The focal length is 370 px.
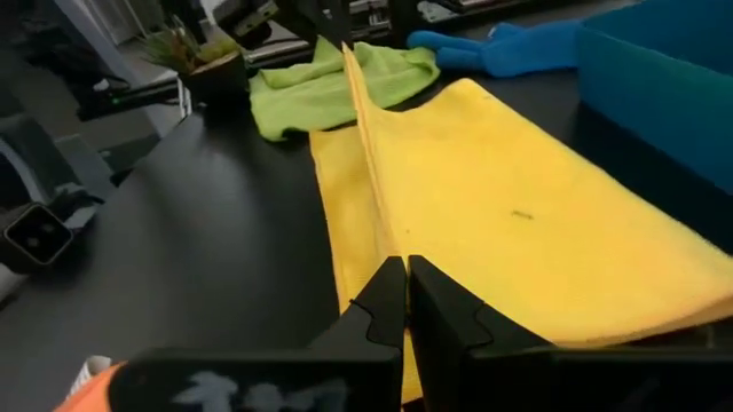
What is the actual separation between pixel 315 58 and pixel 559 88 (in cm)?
39.4

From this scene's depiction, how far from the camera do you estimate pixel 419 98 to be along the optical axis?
16.52 inches

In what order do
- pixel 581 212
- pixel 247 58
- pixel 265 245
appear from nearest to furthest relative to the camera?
pixel 581 212, pixel 265 245, pixel 247 58

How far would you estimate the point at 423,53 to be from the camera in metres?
0.470

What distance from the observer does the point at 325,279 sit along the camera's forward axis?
23.7 centimetres

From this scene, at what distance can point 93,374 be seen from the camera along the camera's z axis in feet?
0.671

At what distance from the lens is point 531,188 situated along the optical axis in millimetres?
245

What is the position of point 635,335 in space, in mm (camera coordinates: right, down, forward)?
(115, 55, 159)

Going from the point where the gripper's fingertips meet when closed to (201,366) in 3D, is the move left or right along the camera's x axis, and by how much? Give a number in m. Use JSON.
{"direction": "left", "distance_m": 0.027}

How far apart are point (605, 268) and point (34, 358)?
34.9cm

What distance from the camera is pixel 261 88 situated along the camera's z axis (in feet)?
1.892

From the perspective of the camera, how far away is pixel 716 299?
0.161 m

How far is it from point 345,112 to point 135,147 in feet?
3.452

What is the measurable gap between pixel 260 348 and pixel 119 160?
3.941ft

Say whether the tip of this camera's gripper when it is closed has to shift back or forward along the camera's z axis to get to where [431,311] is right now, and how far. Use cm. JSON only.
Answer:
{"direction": "back", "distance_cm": 3.2}

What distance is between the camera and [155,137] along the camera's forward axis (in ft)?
3.925

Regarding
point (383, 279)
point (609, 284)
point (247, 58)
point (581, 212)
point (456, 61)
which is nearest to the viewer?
point (383, 279)

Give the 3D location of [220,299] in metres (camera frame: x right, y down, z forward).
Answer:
(-0.097, 0.060, 0.245)

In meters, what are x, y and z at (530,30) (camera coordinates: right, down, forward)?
(0.182, -0.199, 0.413)

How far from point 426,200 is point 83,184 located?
125.3 centimetres

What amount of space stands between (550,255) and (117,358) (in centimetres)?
26.1

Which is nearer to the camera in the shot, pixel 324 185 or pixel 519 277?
pixel 519 277

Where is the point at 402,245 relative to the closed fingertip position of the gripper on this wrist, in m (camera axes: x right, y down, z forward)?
(0.011, 0.004, 0.119)

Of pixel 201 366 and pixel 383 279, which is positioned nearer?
pixel 201 366

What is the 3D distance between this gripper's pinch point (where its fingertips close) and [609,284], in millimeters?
127

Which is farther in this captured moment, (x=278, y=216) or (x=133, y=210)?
(x=133, y=210)

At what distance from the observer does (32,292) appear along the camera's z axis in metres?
0.301
